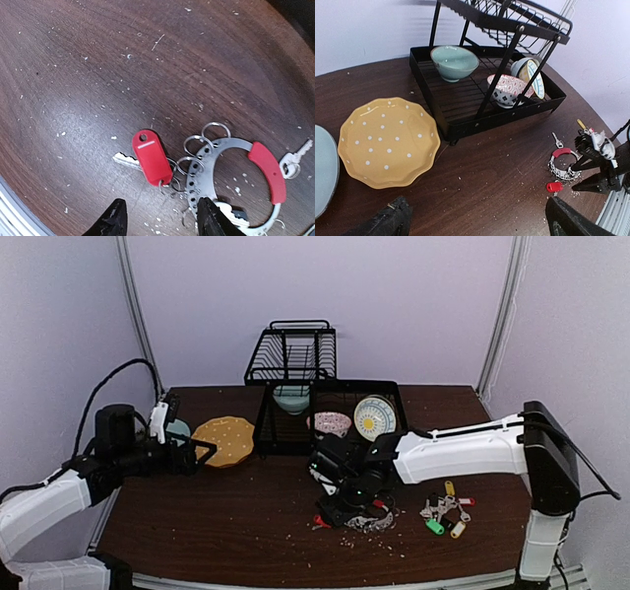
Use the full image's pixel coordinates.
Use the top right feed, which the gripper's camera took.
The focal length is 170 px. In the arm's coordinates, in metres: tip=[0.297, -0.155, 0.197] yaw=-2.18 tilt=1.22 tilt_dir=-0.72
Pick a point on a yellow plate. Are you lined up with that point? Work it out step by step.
Yellow plate: pixel (388, 141)
Going straight down, the gripper lands at: (447, 232)
Offset right in the image ≈ -0.128 m
Offset up in the image ≈ 0.136 m
Image right, in the arm's axes = (cos(yaw), sin(yaw)) = (cos(-2.18), sin(-2.18)) = (-0.572, -0.820)
Image up, in the arm's axes = (-sin(yaw), cos(yaw)) = (0.820, -0.572)
Move = offset right × image right + offset up × image up = -0.128 × (-0.572, -0.820) + 0.136 × (0.820, -0.572) = (0.185, 0.027) m
New position = tip + move = (0.297, -0.155) + (0.185, 0.027) = (0.482, -0.128) m
Length of the move = √(0.185² + 0.027²) = 0.187 m
Lined up (within 0.02 m)? 0.187 ≥ 0.02, so no
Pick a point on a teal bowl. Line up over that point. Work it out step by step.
Teal bowl: pixel (455, 62)
Going straight down, the gripper lands at: (447, 232)
Offset right in the image ≈ -0.039 m, ignoring height (the point only appears right of the landing spot because of the viewpoint)
Offset up in the image ≈ 0.367 m
Image right, in the arm's axes = (cos(yaw), sin(yaw)) = (cos(-2.18), sin(-2.18)) = (-0.572, -0.820)
Image up, in the arm's axes = (-sin(yaw), cos(yaw)) = (0.820, -0.572)
Move = offset right × image right + offset up × image up = -0.039 × (-0.572, -0.820) + 0.367 × (0.820, -0.572) = (0.323, -0.178) m
New position = tip + move = (0.297, -0.155) + (0.323, -0.178) = (0.620, -0.333) m
Length of the move = √(0.323² + (-0.178)²) = 0.369 m
Lined up to begin with (within 0.02 m)? 0.369 ≥ 0.02, so no
